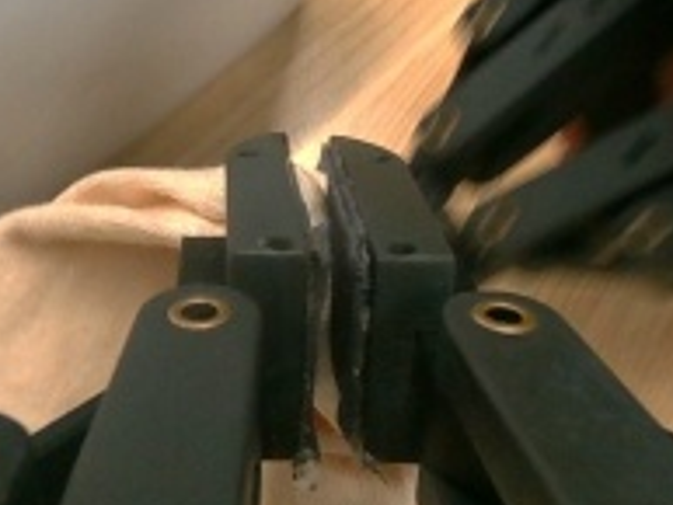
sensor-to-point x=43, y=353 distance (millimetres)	119
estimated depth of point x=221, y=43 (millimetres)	186
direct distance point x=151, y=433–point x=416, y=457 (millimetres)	40
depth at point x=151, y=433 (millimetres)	59
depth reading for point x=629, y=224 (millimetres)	115
